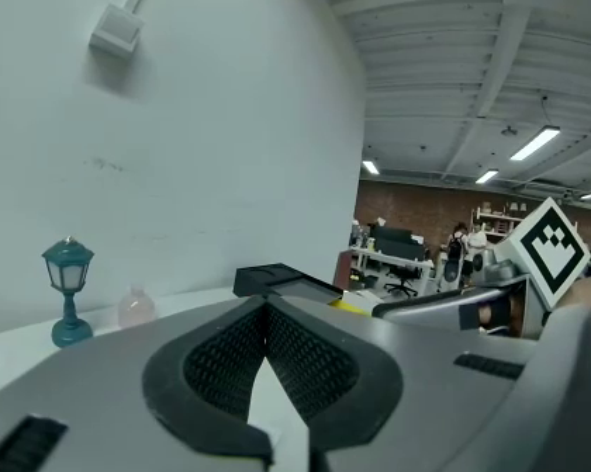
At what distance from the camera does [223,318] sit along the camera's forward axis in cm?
8.7

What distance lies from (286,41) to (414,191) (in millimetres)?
4963

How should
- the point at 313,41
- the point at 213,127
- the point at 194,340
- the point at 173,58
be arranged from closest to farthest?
1. the point at 194,340
2. the point at 173,58
3. the point at 213,127
4. the point at 313,41

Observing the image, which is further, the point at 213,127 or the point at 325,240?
the point at 325,240

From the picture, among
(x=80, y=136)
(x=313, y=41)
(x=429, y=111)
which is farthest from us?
(x=429, y=111)

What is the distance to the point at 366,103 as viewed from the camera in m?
2.511

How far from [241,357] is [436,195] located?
5700 millimetres

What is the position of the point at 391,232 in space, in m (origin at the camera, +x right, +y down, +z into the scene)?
(1.642, -0.022, 3.569)

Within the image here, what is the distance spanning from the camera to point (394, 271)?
404.0 centimetres

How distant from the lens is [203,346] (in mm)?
67

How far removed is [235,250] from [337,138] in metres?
1.013

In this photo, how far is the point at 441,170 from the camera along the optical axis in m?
4.484

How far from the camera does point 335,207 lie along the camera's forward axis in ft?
4.834

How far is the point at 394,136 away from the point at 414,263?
2.175m

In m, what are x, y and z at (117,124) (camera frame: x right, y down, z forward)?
(-0.345, -0.207, 0.284)

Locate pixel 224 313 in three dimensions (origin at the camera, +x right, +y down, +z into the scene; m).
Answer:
(-0.031, 0.036, 0.091)

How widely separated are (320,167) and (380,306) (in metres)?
0.995

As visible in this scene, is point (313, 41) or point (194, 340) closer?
point (194, 340)

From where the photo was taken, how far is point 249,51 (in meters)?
0.503

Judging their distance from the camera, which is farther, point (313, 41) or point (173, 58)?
point (313, 41)

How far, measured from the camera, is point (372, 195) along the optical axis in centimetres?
495.2

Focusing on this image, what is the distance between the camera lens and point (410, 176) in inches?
180.04

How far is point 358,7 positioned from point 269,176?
4.410 ft
